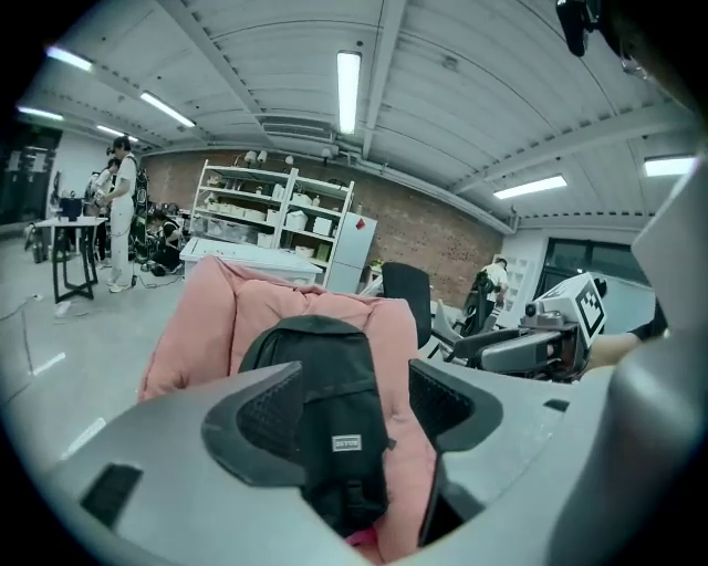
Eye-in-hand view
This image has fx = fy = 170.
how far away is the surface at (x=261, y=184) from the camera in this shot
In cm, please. 282.0 centimeters.
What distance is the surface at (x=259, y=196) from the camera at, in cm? 252.6 centimeters.
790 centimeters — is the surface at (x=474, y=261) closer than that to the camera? Yes.
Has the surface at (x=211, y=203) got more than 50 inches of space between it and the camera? Yes.
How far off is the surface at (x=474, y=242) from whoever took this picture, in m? 3.484 meters.
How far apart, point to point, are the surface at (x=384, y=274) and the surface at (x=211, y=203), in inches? 141.4 inches.
